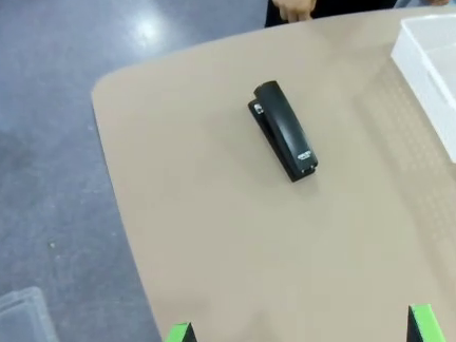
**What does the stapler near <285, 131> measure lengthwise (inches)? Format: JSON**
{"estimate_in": 4.7}

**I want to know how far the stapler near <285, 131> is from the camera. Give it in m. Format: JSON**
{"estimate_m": 0.426}

